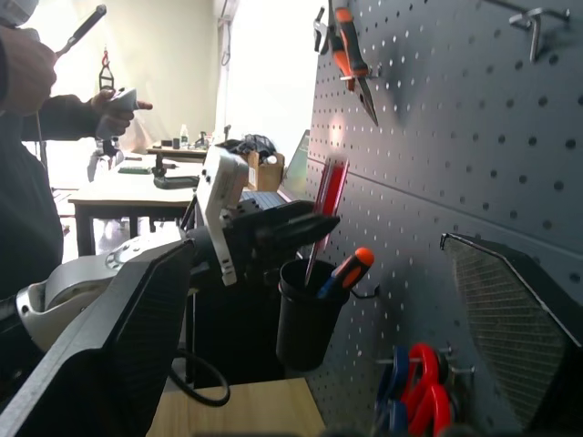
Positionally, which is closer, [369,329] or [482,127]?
[482,127]

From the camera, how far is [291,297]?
380 mm

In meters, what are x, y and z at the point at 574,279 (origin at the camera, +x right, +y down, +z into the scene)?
(0.156, 0.033, 0.192)

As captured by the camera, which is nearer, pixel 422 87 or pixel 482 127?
pixel 482 127

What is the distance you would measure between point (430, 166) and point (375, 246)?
0.122 m

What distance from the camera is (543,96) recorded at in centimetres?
20.8

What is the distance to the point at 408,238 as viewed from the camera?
34.1 centimetres

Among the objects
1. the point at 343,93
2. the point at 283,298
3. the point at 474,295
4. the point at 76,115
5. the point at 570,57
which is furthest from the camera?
the point at 76,115

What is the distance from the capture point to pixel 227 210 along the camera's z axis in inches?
11.20

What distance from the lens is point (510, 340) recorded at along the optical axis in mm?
76

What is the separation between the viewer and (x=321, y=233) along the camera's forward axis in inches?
12.50

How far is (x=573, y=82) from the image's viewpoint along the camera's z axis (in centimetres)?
19.1

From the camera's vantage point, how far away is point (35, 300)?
27.6 centimetres

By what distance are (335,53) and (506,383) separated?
0.410 metres

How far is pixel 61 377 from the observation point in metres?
0.056

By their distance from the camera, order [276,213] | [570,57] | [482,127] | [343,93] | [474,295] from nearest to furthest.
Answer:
[474,295]
[570,57]
[482,127]
[276,213]
[343,93]

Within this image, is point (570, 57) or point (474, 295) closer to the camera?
point (474, 295)

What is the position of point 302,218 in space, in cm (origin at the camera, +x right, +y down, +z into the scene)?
(1.4, -0.1, 32.3)

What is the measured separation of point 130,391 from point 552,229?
0.230m

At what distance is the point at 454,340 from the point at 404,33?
28.4 cm

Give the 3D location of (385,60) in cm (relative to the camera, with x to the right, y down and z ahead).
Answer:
(10.5, -16.9, 37.8)

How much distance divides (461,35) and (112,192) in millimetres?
1322

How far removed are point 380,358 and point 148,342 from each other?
0.364 m
